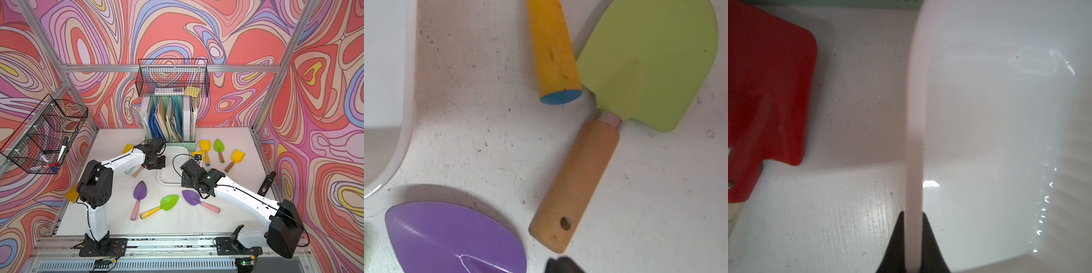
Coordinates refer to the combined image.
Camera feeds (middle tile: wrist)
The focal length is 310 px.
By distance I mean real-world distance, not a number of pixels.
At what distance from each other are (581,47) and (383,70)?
0.15 meters

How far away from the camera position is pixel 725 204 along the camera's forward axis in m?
0.26

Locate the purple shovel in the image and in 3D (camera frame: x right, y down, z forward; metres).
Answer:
(455, 263), at (-0.064, 0.084, 0.224)

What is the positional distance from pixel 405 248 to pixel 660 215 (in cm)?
17.4

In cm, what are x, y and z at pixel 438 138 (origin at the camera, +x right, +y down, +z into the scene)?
(-7.8, 0.2, 22.6)

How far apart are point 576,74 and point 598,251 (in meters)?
0.11

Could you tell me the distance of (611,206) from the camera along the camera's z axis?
250 mm

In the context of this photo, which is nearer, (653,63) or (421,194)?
(421,194)

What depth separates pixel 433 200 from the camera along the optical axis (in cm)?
22.4

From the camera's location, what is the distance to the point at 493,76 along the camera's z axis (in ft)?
0.77

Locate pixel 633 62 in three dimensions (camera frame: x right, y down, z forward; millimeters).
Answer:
(55, -49, 248)

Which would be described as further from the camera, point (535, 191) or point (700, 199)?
point (700, 199)

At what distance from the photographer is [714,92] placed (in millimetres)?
263

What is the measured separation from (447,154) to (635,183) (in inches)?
5.06

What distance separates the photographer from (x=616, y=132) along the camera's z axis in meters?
0.23

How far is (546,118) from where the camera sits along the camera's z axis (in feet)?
0.79

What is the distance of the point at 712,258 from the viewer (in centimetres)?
26.1

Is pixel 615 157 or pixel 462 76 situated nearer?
pixel 462 76
